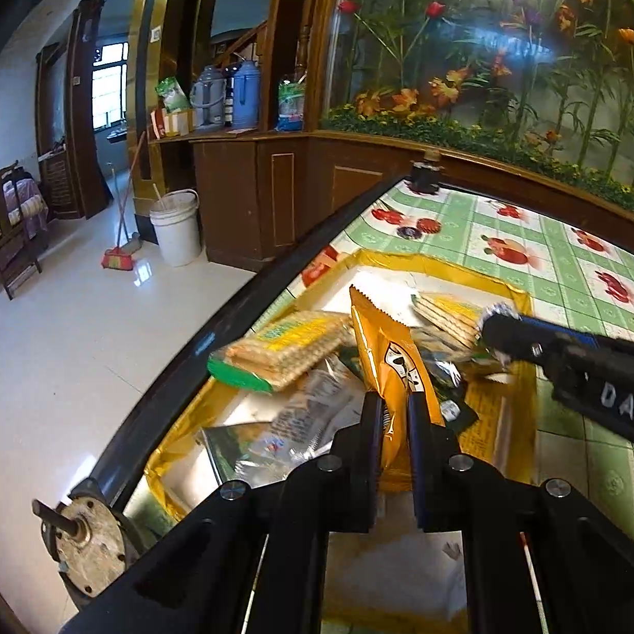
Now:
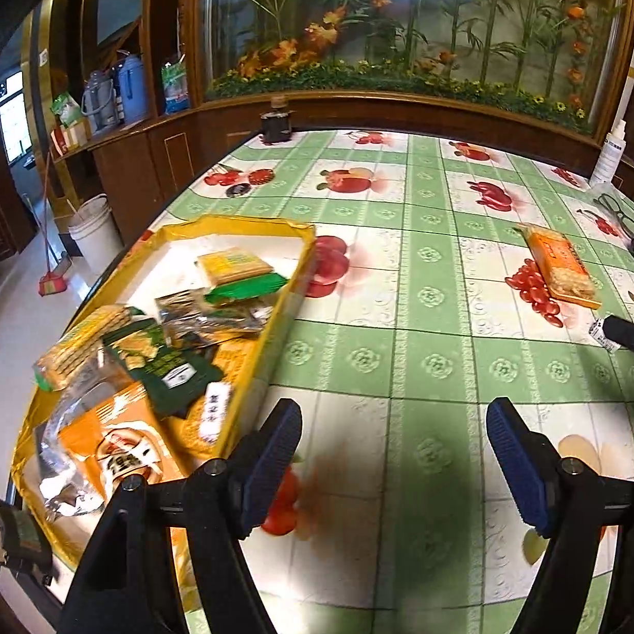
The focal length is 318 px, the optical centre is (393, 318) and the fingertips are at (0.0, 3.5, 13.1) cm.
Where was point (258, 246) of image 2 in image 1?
[468, 297]
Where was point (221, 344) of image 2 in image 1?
[468, 383]
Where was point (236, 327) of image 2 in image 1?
[486, 369]
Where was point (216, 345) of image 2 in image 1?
[466, 383]
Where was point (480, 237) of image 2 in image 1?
[616, 323]
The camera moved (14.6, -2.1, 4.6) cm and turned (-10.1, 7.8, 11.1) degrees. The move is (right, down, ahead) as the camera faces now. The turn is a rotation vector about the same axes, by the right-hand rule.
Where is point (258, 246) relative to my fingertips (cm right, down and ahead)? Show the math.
Same point in image 1: (468, 297)
Lens distortion: too large to triangulate
Estimated depth ~ 27.0 cm
Right of the camera ~ -12.4 cm
Down from the camera ~ -6.7 cm
From the fingertips = (right, down, depth) - fingertips = (-12.4, -6.7, 27.0) - (0.0, 3.5, 13.1) = (-12.4, -10.2, 13.9) cm
Between the fingers? no
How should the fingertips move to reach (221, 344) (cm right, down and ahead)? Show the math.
Same point in image 1: (468, 383)
Lens distortion: too large to triangulate
Estimated depth ~ 19.3 cm
Right of the camera ~ -11.6 cm
Down from the camera ~ 1.8 cm
From the fingertips = (right, down, depth) - fingertips = (-11.6, 1.8, 19.3) - (0.0, 3.5, 13.1) = (-11.6, -1.7, 6.2) cm
Between the fingers? no
